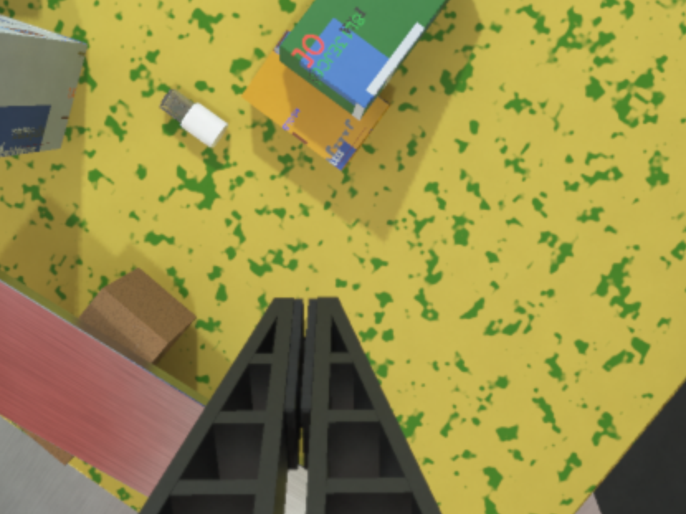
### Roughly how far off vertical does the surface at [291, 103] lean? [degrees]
90

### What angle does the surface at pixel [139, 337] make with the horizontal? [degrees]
0

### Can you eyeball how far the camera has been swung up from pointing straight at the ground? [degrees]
12

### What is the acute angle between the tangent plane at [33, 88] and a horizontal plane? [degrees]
90

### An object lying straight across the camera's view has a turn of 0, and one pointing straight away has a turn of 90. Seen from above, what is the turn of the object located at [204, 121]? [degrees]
35

